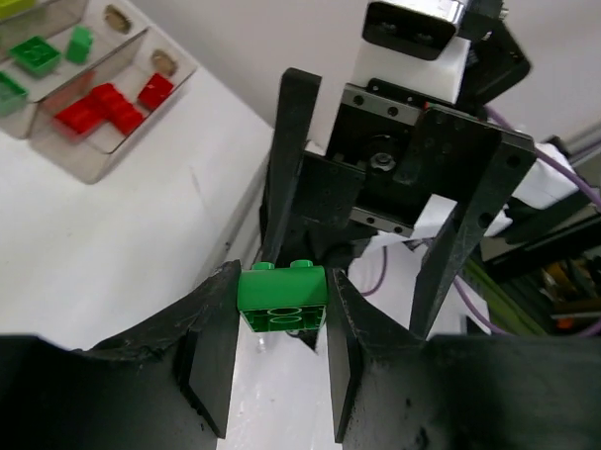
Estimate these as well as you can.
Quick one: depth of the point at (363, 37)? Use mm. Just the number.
204

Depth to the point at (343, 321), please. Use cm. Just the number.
9.2

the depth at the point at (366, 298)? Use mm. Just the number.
658

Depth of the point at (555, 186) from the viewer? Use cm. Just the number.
43.0

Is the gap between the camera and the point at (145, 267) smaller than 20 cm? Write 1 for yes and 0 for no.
0

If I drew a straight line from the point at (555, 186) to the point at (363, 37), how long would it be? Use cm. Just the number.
34.2

